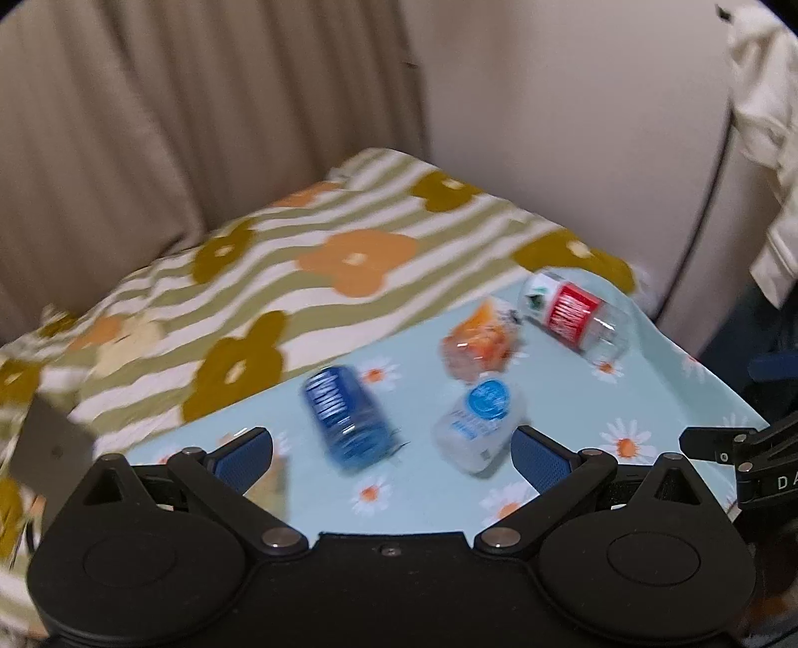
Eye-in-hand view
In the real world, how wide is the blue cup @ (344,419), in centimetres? 5.6 centimetres
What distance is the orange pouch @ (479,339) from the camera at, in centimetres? 35.5 centimetres
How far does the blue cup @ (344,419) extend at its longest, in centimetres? 10.3 centimetres
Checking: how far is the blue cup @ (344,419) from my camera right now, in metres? 0.316 metres
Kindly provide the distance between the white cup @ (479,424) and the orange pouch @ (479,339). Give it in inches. 3.8 inches
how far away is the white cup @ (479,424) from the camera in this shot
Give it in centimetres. 29.0 centimetres
